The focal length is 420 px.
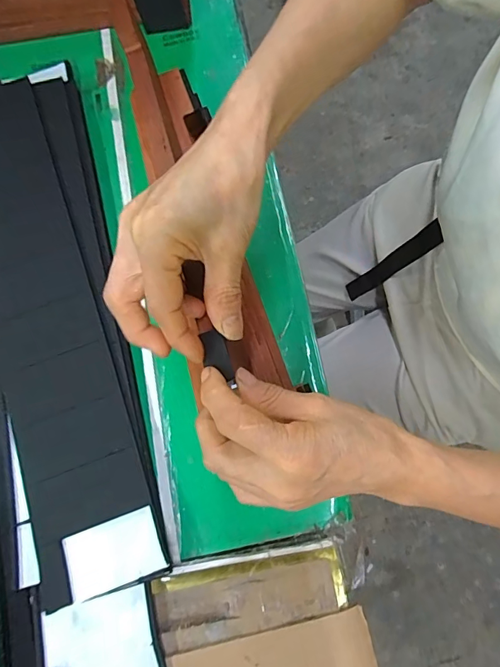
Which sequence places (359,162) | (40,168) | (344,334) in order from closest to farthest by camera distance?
1. (40,168)
2. (344,334)
3. (359,162)

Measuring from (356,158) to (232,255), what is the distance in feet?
3.67

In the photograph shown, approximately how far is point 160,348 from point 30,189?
0.981 ft

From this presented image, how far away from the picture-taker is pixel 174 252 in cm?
21.0

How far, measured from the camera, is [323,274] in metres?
0.59

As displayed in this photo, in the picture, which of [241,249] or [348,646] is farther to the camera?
[348,646]

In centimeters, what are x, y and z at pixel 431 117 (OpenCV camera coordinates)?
(52.9, -61.4, 117.5)

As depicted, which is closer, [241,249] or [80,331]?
[241,249]

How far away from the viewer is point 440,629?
84.2 centimetres

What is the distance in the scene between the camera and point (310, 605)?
326mm

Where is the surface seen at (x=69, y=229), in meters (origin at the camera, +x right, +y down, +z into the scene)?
(-0.166, -0.097, 0.426)

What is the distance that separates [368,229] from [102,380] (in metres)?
0.36

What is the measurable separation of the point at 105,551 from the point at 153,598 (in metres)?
0.06

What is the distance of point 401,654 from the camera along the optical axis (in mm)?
871

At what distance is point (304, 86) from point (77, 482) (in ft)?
1.10

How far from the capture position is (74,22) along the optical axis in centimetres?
51.1

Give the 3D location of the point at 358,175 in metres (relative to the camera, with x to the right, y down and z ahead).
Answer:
(0.322, -0.450, 1.196)

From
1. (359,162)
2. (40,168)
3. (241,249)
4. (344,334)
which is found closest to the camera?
(241,249)

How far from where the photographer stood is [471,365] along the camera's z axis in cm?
43.2

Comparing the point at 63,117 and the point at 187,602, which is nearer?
the point at 187,602

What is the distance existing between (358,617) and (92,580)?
212mm

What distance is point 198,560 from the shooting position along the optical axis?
348 millimetres

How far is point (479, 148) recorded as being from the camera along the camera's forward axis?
0.756 feet
